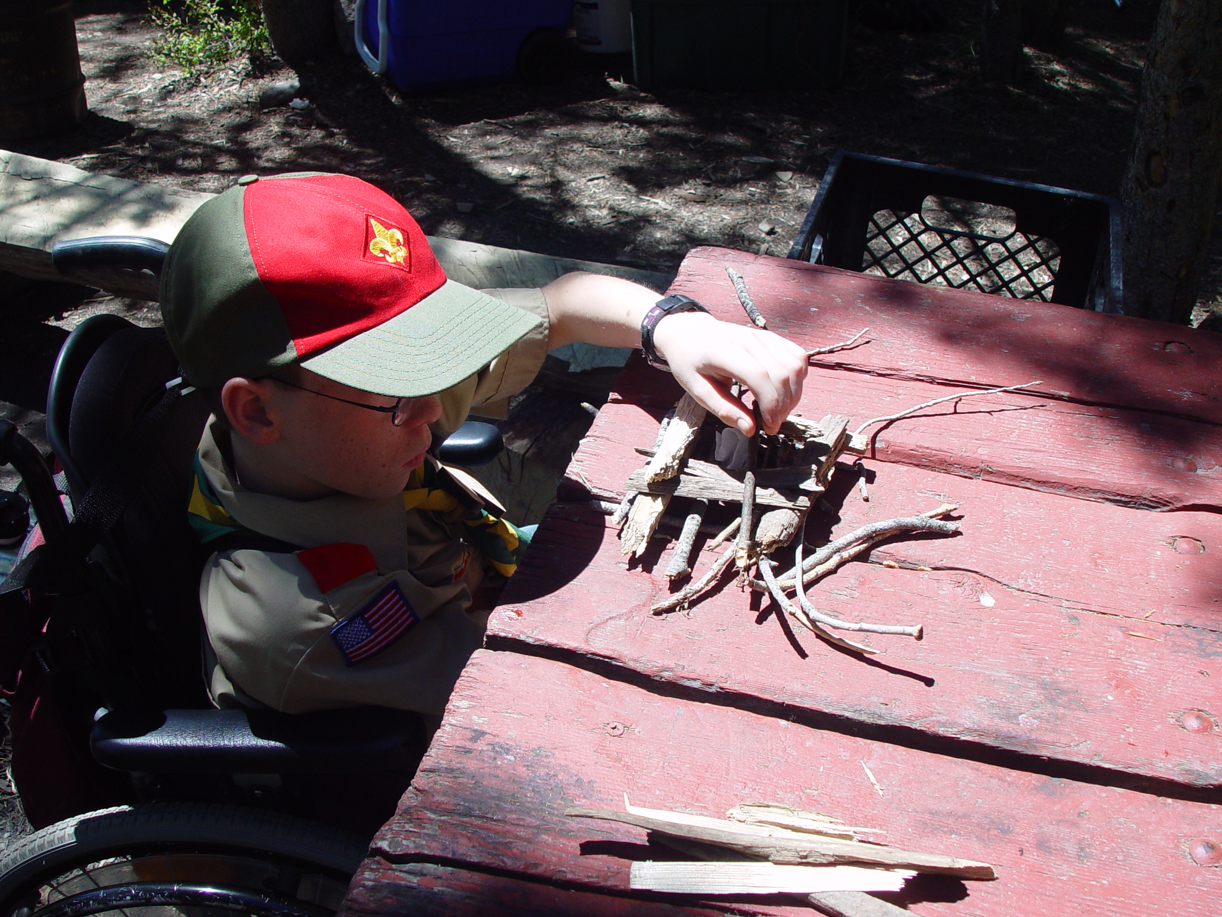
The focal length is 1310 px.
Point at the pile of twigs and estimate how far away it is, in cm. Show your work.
Position in the image: (760, 492)
Edge pixels: (628, 488), (958, 528)
Span in the image = sqrt((958 - 628)^2 + (528 - 488)^2) = 332 px
Actual span ≈ 22.9 cm
Depth = focal length * actual span / span in the image = 1310 * 22.9 / 332 = 90.4 cm
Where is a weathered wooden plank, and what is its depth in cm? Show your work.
Position in the image: (730, 485)
Edge pixels: (627, 481), (820, 488)
Span in the image = sqrt((820 - 627)^2 + (488 - 481)^2) = 193 px
Actual span ≈ 13.4 cm
Depth = focal length * actual span / span in the image = 1310 * 13.4 / 193 = 91.0 cm
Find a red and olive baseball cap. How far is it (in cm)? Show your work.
Position in the image: (325, 291)
Edge pixels: (168, 258), (527, 332)
Span in the image = sqrt((527 - 168)^2 + (332 - 258)^2) = 367 px
Actual span ≈ 25.5 cm
Depth = focal length * actual span / span in the image = 1310 * 25.5 / 367 = 91.0 cm
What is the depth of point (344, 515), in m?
0.987
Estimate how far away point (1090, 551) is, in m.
0.878
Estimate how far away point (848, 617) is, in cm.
83.2
